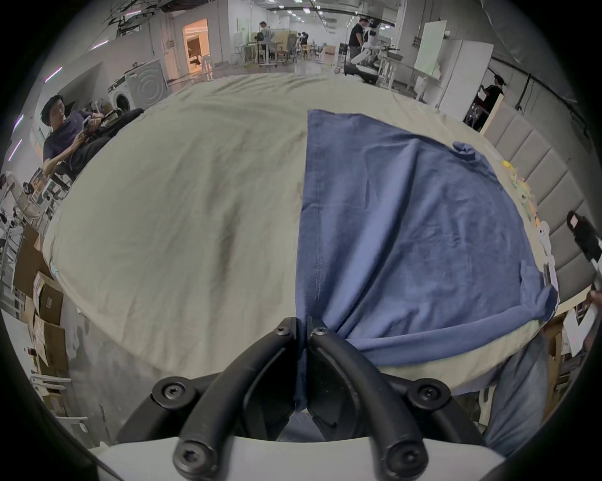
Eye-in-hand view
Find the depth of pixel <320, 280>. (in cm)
The range from the camera to pixel <320, 280> is 15.1 cm.
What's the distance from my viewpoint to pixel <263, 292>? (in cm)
Seen from the camera, pixel <263, 292> lies at a depth of 15.5 cm.
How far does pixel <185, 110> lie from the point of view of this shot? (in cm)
Measured from the camera, pixel <185, 110> is 37.2 cm away.
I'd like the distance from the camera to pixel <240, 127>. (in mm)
In this image, the depth of pixel <240, 127> is roughly 291 mm.
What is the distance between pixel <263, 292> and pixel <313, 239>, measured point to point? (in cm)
Between pixel <263, 292> and pixel <313, 239>, the distance is 7.0 cm.
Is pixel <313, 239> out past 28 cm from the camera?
no
